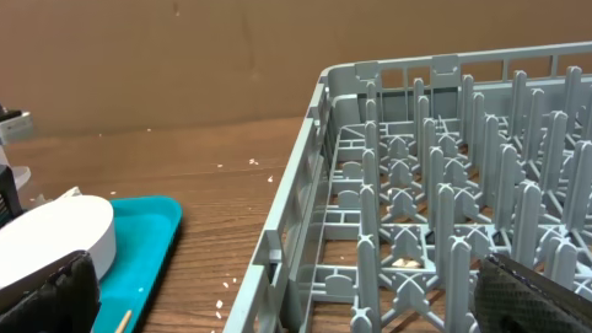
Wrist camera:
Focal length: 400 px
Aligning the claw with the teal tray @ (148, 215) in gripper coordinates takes 16 centimeters to the left and 21 centimeters down.
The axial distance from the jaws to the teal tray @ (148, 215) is 30 centimeters.
